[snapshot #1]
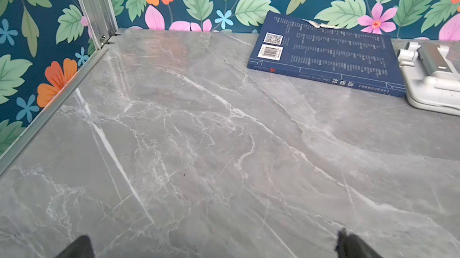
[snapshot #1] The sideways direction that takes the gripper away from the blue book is left.
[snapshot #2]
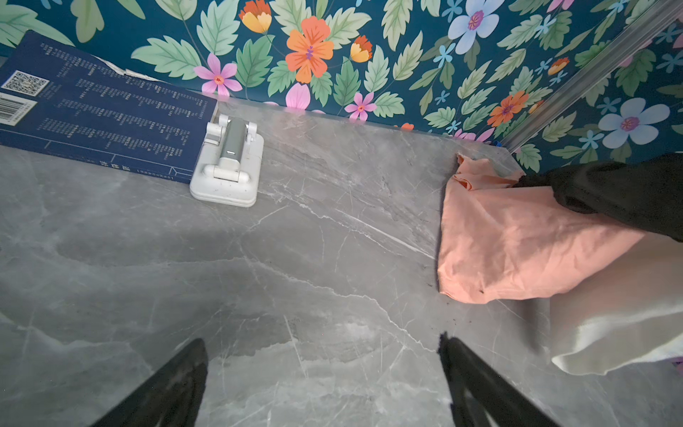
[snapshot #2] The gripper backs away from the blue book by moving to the right.
